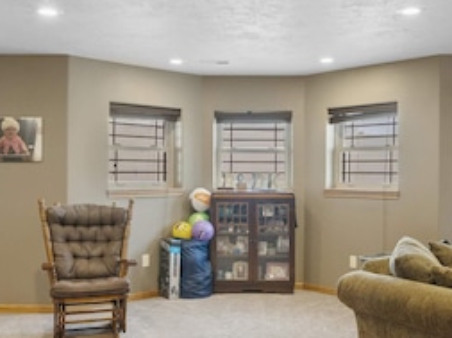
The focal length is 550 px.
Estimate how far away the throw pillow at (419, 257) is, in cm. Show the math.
Endpoints: (396, 242), (442, 267)
Actual size ≈ 30.8 cm
Size in the image = sqrt((442 - 396)^2 + (267 - 242)^2) = 52 px
Depth = focal length * actual size / size in the image = 550 * 30.8 / 52 = 325.8 cm
